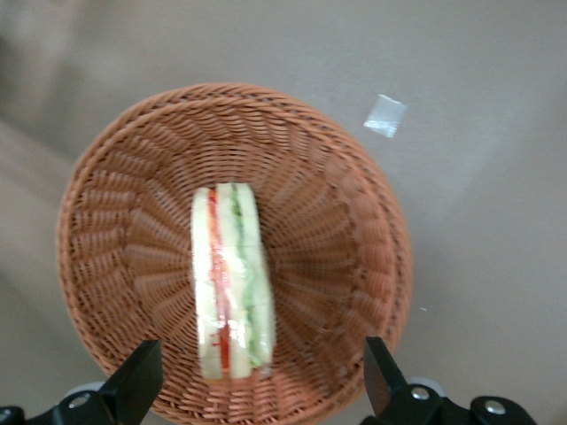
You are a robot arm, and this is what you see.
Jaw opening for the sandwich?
5.4 cm.

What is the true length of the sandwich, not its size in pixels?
15.0 cm.

